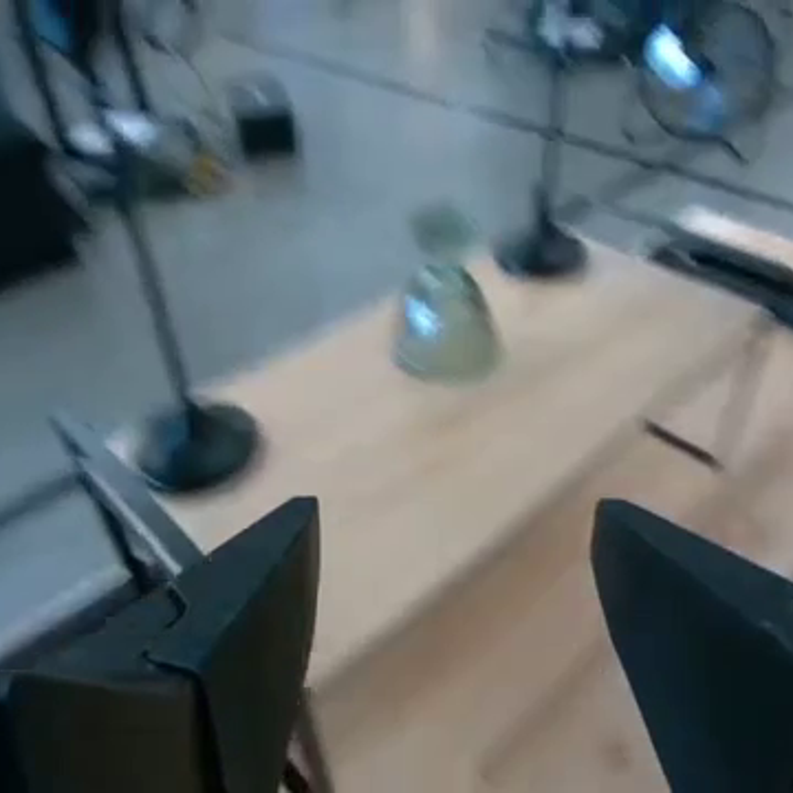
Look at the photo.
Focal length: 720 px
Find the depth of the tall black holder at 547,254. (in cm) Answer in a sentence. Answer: Looking through the camera, the tall black holder at 547,254 is about 51.9 cm away.
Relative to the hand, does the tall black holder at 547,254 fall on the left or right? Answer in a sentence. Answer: Aligning the TCP with the tall black holder at 547,254 requires a shift to the right.
